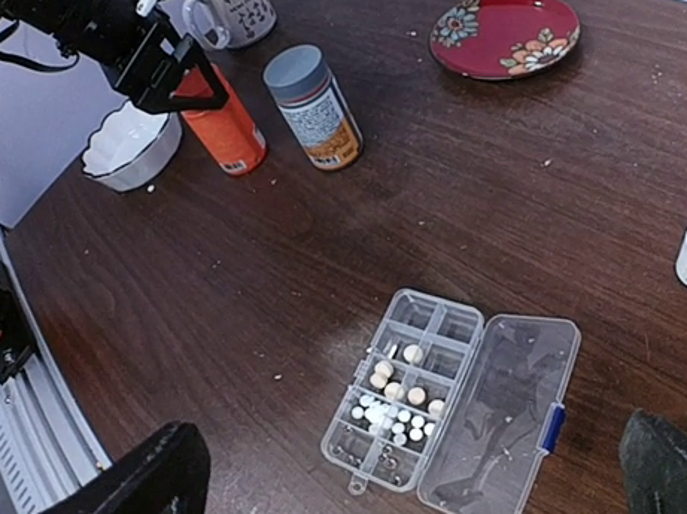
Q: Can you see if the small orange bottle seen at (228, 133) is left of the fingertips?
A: yes
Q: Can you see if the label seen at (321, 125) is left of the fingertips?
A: yes
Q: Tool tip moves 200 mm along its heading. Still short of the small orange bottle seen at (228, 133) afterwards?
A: yes
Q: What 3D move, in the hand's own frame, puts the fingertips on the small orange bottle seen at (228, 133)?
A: 17 cm left; 5 cm down; 37 cm forward
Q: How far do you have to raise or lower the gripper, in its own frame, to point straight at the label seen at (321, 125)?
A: 3 cm down
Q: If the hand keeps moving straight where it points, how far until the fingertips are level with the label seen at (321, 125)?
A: 34 cm
